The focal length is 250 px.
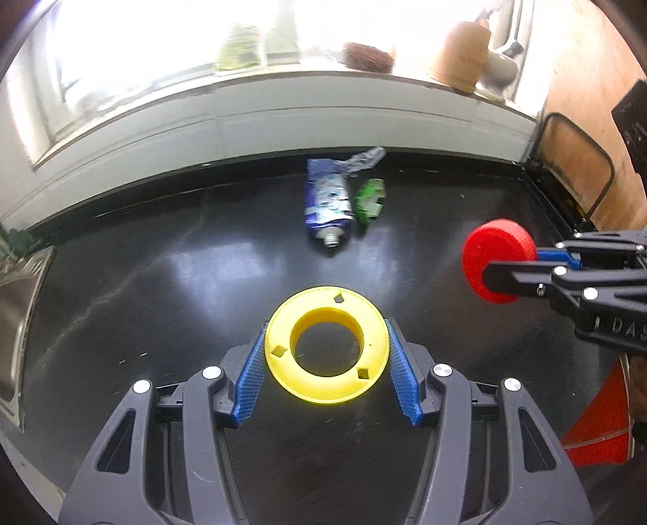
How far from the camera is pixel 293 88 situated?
0.944ft

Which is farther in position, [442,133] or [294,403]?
[442,133]

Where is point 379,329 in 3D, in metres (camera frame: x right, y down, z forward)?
(0.025, 0.031, 0.109)

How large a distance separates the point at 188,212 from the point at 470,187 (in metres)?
0.504

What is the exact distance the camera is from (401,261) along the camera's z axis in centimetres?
29.6

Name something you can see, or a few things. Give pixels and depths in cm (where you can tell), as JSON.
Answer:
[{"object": "flat yellow ring", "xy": [326, 343]}, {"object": "white back wall", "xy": [282, 120], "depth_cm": 32.7}, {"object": "crumpled blue-and-silver tube", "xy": [328, 201], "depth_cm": 31.9}, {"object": "bluish crumpled wrapper", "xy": [361, 160], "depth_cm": 37.1}, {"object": "black counter", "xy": [161, 282], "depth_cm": 26.2}]

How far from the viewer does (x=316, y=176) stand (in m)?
0.362

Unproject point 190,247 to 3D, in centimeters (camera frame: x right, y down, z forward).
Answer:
(-17.8, -1.9, 29.6)

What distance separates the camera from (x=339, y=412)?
193mm

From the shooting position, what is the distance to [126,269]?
269 mm

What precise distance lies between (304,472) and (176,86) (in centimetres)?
52.5

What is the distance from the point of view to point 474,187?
16.27 inches

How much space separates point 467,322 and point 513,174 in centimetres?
46.6

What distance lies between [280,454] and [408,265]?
0.251 m

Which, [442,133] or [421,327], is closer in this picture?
[421,327]

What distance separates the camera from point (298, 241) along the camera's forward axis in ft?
1.010

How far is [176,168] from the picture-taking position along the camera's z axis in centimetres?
34.2

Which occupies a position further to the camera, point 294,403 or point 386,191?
point 386,191
